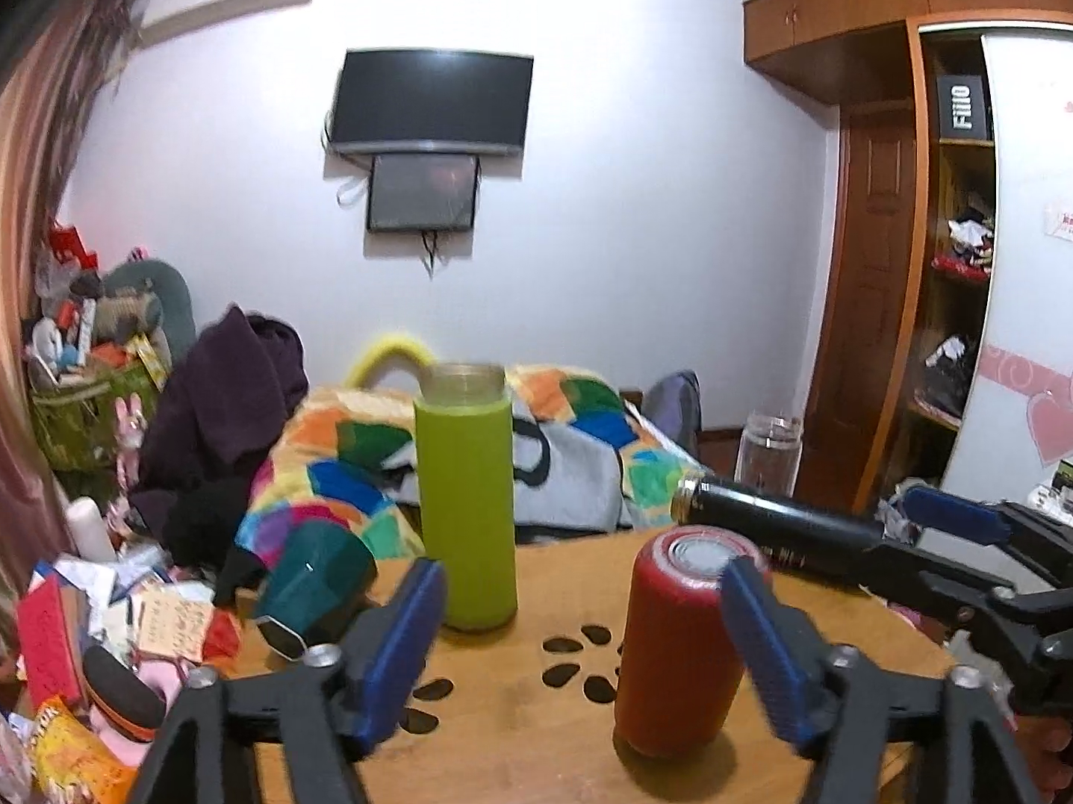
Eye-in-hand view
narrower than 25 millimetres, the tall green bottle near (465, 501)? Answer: No.
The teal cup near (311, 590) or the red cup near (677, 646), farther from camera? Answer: The teal cup is the more distant one.
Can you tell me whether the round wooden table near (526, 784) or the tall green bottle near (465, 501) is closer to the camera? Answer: The round wooden table, I think.
